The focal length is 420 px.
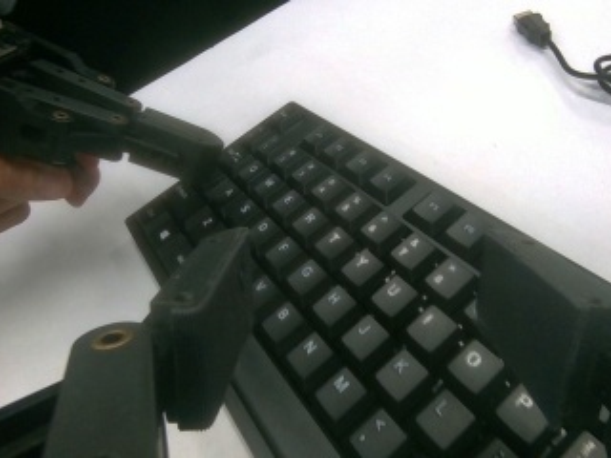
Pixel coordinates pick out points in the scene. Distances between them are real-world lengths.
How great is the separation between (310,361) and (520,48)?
0.815ft

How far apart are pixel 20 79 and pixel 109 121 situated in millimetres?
47

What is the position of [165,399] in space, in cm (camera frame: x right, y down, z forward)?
(-2.3, 2.8, 6.8)

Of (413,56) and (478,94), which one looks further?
(413,56)

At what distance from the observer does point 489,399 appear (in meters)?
0.122

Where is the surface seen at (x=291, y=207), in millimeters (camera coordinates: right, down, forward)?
(-7, -11, 203)

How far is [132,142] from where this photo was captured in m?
0.190

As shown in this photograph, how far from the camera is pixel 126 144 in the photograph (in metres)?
0.190

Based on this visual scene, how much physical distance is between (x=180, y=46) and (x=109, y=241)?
0.947ft

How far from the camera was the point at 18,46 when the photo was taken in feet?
0.613

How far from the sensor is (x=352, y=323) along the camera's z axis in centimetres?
15.6

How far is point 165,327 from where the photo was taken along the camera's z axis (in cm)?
6.9

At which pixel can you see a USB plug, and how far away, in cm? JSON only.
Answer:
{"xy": [531, 25], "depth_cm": 26.6}

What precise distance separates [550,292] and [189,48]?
1.567 ft

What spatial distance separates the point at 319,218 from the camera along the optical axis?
192mm

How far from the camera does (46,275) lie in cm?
25.8

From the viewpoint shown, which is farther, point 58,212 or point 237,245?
point 58,212

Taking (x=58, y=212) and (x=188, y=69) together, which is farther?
(x=188, y=69)
